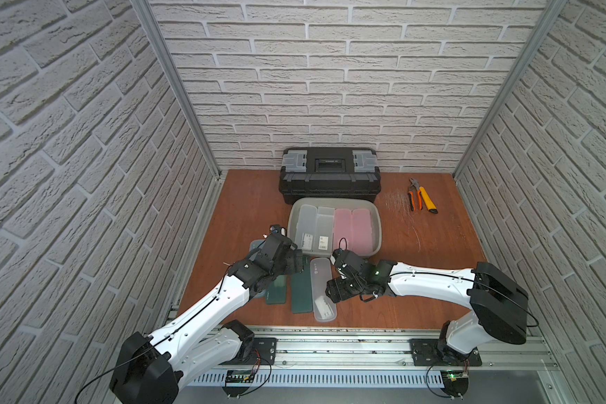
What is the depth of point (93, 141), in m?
0.591
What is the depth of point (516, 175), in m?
0.885
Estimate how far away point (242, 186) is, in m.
1.190
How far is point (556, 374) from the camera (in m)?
0.734
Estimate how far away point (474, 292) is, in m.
0.450
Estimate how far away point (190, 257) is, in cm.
99.2
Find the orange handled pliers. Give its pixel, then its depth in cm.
(415, 185), 118.2 cm
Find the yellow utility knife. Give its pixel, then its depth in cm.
(431, 208), 109.0 cm
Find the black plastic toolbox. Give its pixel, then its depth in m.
(310, 172), 0.987 m
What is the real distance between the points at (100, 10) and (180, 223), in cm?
65.5
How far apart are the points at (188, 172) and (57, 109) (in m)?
0.526
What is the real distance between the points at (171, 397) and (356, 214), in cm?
78.6
